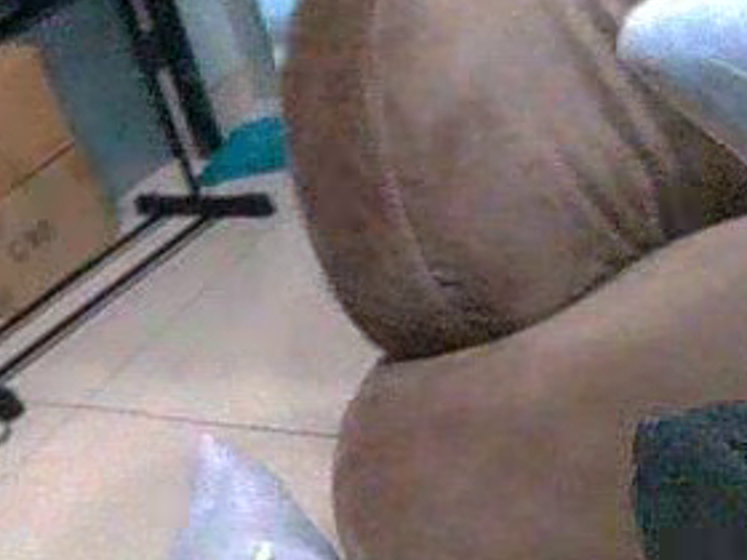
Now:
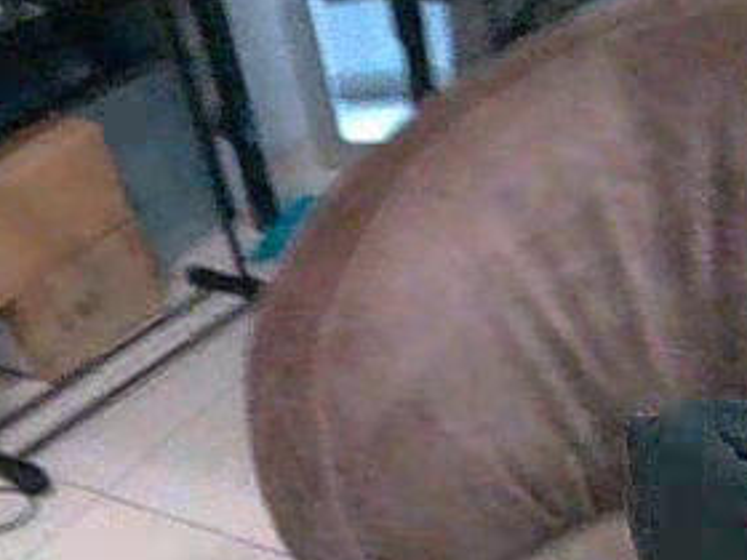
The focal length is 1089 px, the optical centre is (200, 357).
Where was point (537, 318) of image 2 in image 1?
[593, 7]
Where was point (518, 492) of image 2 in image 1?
[589, 206]
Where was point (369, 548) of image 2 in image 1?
[440, 271]
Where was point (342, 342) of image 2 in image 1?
[394, 36]
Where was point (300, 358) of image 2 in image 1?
[347, 61]
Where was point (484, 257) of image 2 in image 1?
out of view
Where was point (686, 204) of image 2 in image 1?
out of view
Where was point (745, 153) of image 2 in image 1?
out of view
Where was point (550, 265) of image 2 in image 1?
out of view
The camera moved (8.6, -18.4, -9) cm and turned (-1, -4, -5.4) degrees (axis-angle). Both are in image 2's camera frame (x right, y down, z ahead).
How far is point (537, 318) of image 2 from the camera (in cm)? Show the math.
Match in image 1: (593, 7)
Lens distortion: small
Corrected for the turn = (593, 7) rotated by (1, 4, 5.4) degrees = (717, 19)
Disparity in y = 19 - 318 = -299 px
Pixels from centre = 19 - 357 = -338 px
Depth = (focal length × move down - pixels from centre × move ahead) / disparity = (1089 × (-18.4) - (-338) × (-9)) / (-299) = (-20037.6 - 3042) / (-299) = -23079.6 / (-299) = 77.2 cm
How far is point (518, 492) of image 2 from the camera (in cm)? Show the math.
Match in image 1: (589, 206)
Lens distortion: small
Corrected for the turn = (589, 206) rotated by (1, 4, 5.4) degrees = (692, 224)
Disparity in y = 224 - 492 = -268 px
Pixels from centre = 224 - 357 = -133 px
Depth = (focal length × move down - pixels from centre × move ahead) / disparity = (1089 × (-18.4) - (-133) × (-9)) / (-268) = (-20037.6 - 1197) / (-268) = -21234.6 / (-268) = 79.2 cm
